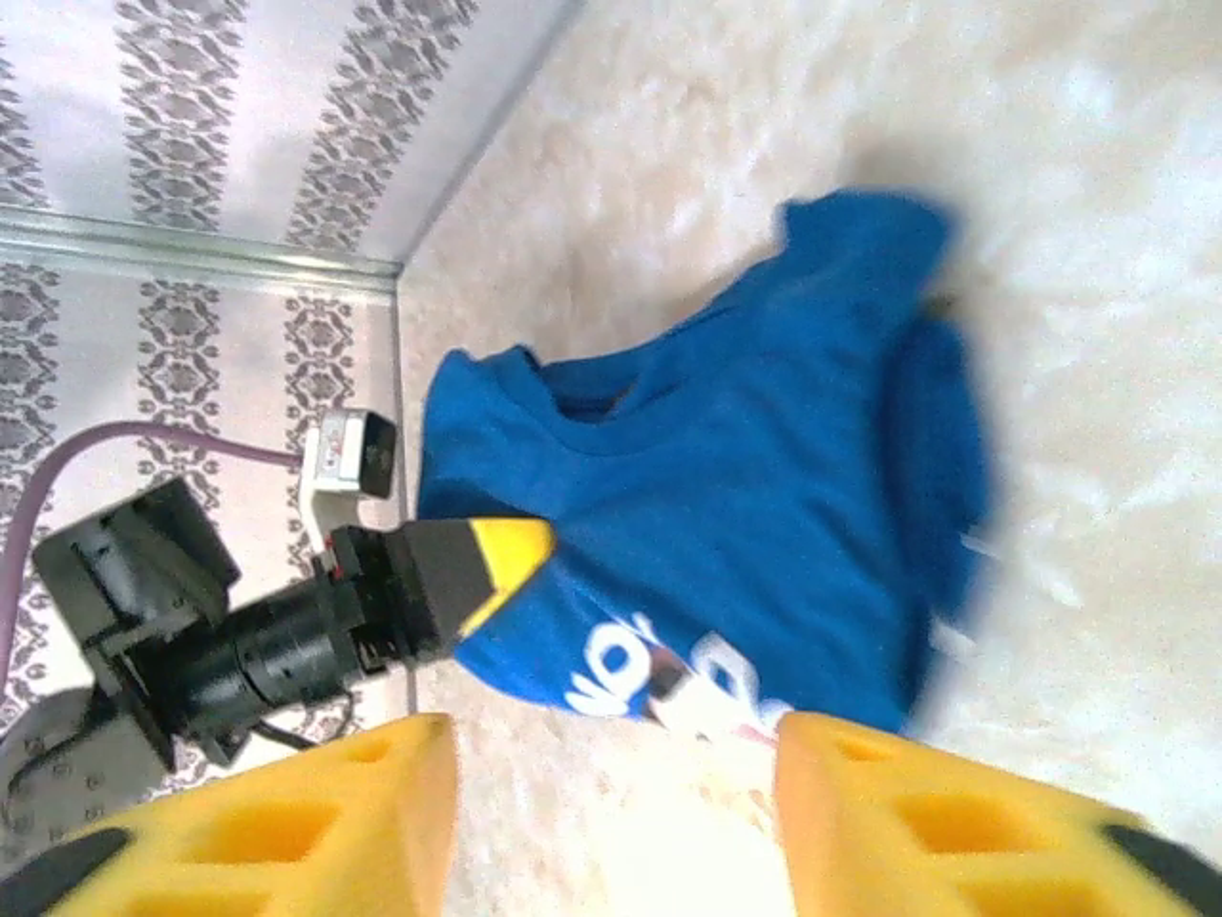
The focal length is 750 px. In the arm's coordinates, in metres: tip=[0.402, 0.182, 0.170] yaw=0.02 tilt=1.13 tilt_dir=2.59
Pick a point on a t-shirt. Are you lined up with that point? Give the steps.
T-shirt: at (745, 518)
Spot straight below the gripper: (1212, 638)
Offset right in the image ≈ -0.108 m
Offset up in the image ≈ 0.027 m
Image right, in the arm's axes = (cos(yaw), sin(yaw)) = (cos(0.02), sin(0.02)) = (1.000, 0.020)
Image up, in the arm's axes = (-sin(yaw), cos(yaw)) = (-0.020, 1.000)
Move = offset right × image right + offset up × image up = -0.108 × (1.000, 0.020) + 0.027 × (-0.020, 1.000) = (-0.109, 0.025) m
Goal = tip + move = (0.402, 0.182) + (-0.109, 0.025) = (0.293, 0.207) m
Length of the move = √((-0.109)² + 0.025²) = 0.112 m
Lined up (within 0.02 m)? 0.112 ≥ 0.02, so no
